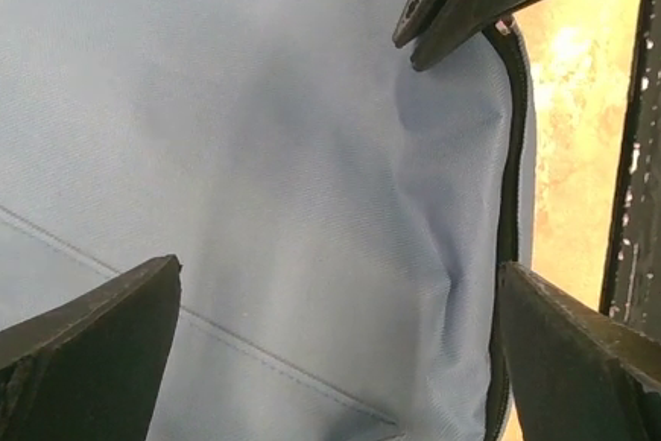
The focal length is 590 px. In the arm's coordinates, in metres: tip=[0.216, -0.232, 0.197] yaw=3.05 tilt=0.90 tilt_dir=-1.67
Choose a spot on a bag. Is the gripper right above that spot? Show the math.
Bag: pixel (139, 63)
Where the gripper would land: (341, 258)
Error right in the image ≈ -0.074 m
Error up in the image ≈ 0.069 m
Image right, in the arm's axes = (cos(yaw), sin(yaw)) = (cos(3.05), sin(3.05)) = (-0.996, 0.091)
Image up, in the arm's axes = (-sin(yaw), cos(yaw)) = (-0.091, -0.996)
Move = error right · image right + error up · image up = -0.074 · (-0.996, 0.091) + 0.069 · (-0.091, -0.996) = (0.067, -0.075) m
Target = tip + move = (0.216, -0.232) + (0.067, -0.075) = (0.283, -0.307) m
Length of the move = √(0.067² + (-0.075)²) = 0.101 m
Lined up (within 0.02 m)? 0.101 ≥ 0.02, so no
